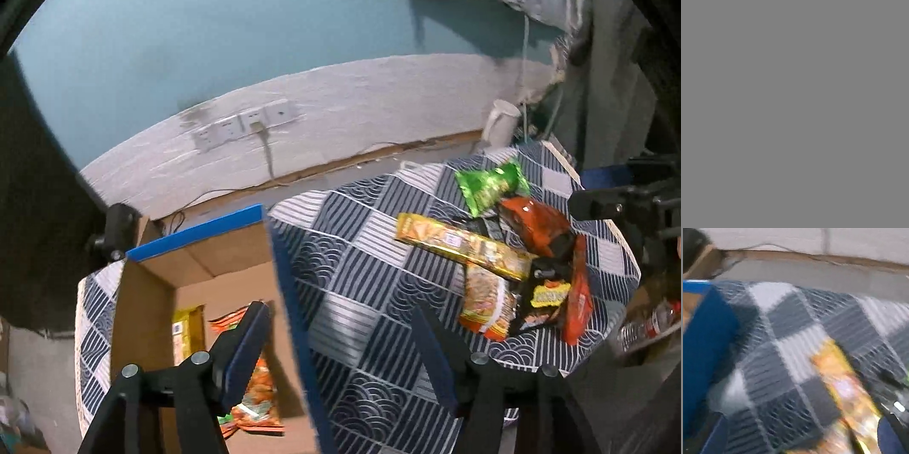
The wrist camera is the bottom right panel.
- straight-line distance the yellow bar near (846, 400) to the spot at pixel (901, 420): 3 inches
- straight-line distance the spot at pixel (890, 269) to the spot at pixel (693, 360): 32 inches
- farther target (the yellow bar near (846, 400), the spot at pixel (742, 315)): the spot at pixel (742, 315)
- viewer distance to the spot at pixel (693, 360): 14 inches
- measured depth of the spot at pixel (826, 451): 10 inches
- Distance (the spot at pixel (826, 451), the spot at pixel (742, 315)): 11 inches
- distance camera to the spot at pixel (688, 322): 13 inches
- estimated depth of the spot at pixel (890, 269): 35 inches
